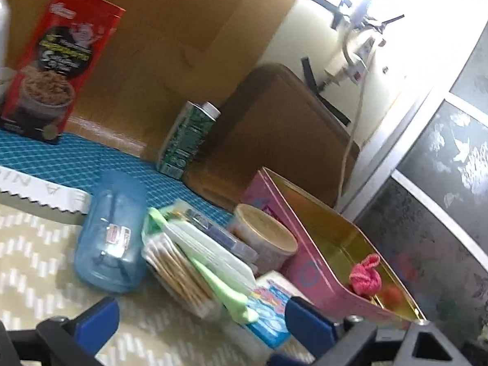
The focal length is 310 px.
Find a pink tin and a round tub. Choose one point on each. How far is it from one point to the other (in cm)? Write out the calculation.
Pink tin: at (311, 266), depth ≈ 32.5 cm
Round tub: at (262, 235), depth ≈ 31.6 cm
Difference in the image plane ≈ 6.8 cm
Depth difference = 32.5 − 31.6 = 0.9 cm
Distance = √(difference in the image plane² + depth difference²) = √(6.8² + 0.9²) = 6.9 cm
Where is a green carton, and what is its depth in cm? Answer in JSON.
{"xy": [189, 139], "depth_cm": 45.1}
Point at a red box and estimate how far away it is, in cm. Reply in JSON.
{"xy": [55, 67], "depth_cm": 27.7}
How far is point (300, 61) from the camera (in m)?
0.493
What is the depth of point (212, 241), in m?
0.223
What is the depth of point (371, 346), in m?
0.085
